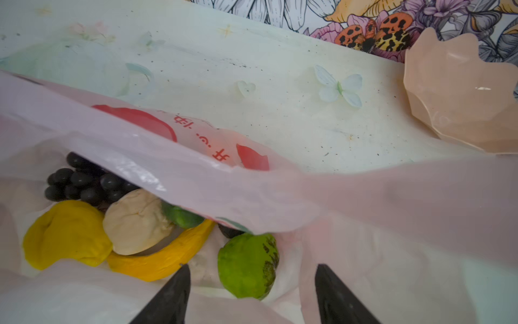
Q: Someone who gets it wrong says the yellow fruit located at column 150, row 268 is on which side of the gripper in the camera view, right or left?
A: Right.
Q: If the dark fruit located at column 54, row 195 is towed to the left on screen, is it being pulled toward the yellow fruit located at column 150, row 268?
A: No.
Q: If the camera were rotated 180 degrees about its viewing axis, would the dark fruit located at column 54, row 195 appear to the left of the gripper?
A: No.
